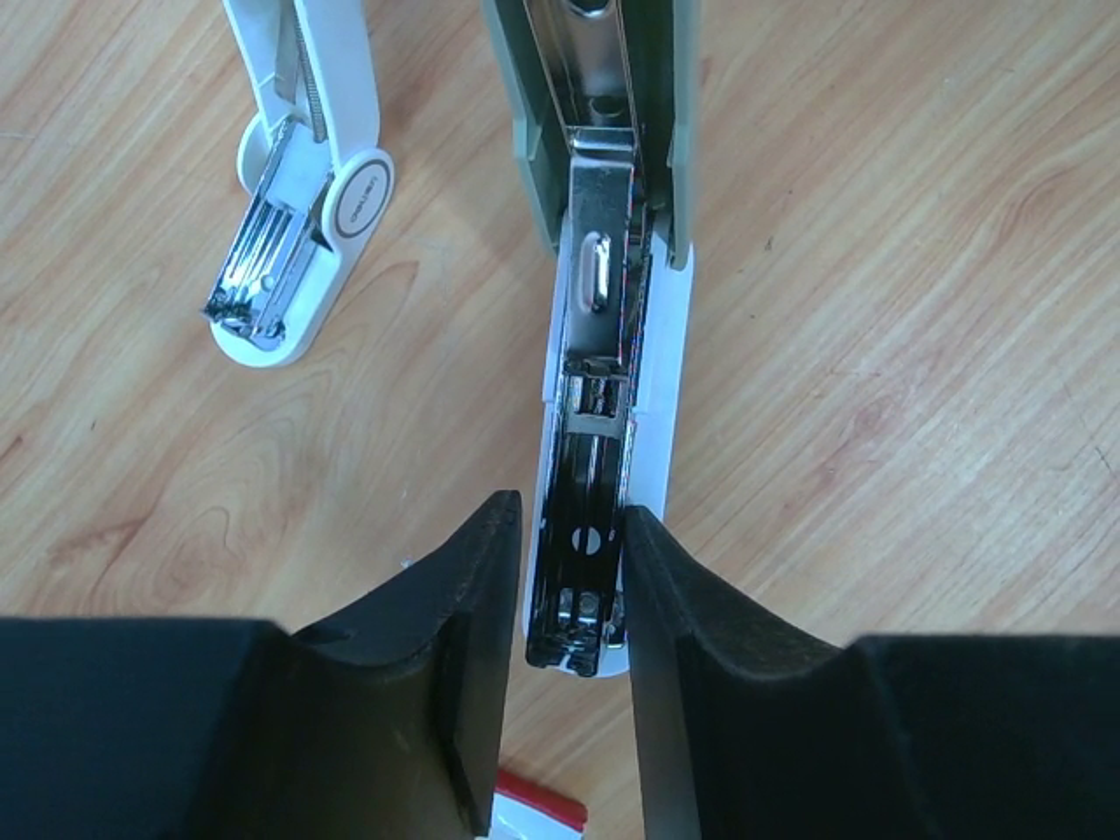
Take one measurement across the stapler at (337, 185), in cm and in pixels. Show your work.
True span: about 3.5 cm
Endpoints: (240, 179), (390, 189)
Span in the image = sqrt((390 - 240)^2 + (189 - 179)^2) = 150 px
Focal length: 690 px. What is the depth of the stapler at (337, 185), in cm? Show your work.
Distance = focal length * true span / span in the image = 690 * 3.5 / 150 = 16.1 cm
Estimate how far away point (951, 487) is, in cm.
16.8
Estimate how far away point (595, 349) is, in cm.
13.4
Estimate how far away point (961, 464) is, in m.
0.167
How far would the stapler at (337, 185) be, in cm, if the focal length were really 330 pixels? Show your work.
Distance = focal length * true span / span in the image = 330 * 3.5 / 150 = 7.7 cm
